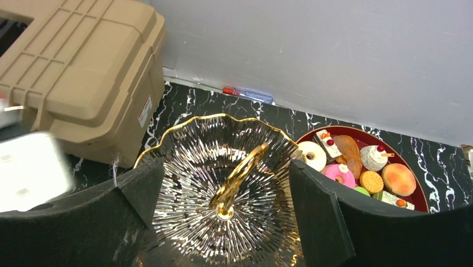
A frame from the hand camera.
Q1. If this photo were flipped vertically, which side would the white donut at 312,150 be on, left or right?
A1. Right.

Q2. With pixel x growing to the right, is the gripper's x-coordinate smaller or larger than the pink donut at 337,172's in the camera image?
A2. Smaller.

